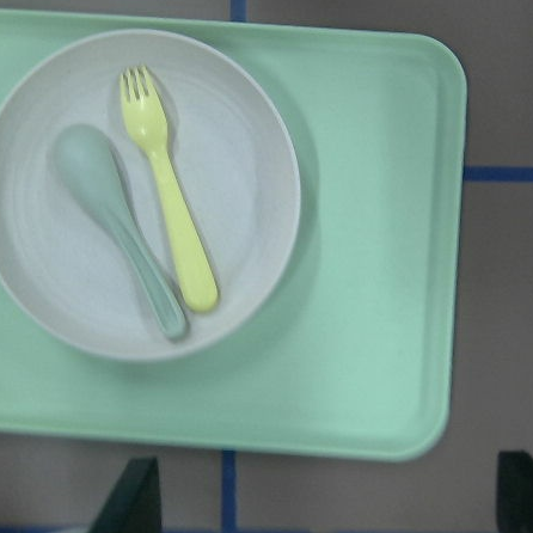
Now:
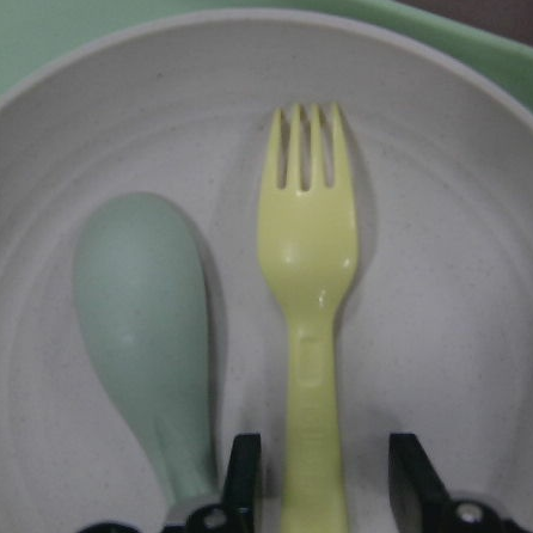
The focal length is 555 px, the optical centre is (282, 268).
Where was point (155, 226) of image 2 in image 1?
[84, 133]
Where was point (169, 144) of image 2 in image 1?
[81, 100]
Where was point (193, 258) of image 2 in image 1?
[103, 143]
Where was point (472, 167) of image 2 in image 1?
[204, 74]
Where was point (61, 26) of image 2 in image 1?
[21, 66]
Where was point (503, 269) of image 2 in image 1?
[230, 112]
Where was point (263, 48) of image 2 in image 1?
[106, 49]
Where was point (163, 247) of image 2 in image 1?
[89, 140]
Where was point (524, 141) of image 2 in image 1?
[212, 57]
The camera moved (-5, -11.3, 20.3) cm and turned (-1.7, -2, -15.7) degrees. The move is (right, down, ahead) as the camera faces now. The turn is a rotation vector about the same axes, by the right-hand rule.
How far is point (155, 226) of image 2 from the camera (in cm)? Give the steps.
In image 1: (84, 133)
Lens distortion: small
Corrected for the turn = (84, 133) rotated by (1.7, 2, 15.7) degrees = (150, 71)
Parallax in y = 71 − 226 = -155 px
Pixels from centre = 71 − 268 = -197 px
Depth = (focal length × move down − pixels from centre × move ahead) / parallax = (555 × (-11.3) − (-197) × 20.3) / (-155) = (-6271.5 − (-3999.1)) / (-155) = -2272.4 / (-155) = 14.7 cm
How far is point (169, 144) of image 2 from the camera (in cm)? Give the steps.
In image 1: (81, 100)
Lens distortion: small
Corrected for the turn = (81, 100) rotated by (1.7, 2, 15.7) degrees = (155, 38)
Parallax in y = 38 − 144 = -106 px
Pixels from centre = 38 − 268 = -230 px
Depth = (focal length × move down − pixels from centre × move ahead) / parallax = (555 × (-11.3) − (-230) × 20.3) / (-106) = (-6271.5 − (-4669)) / (-106) = -1602.5 / (-106) = 15.1 cm
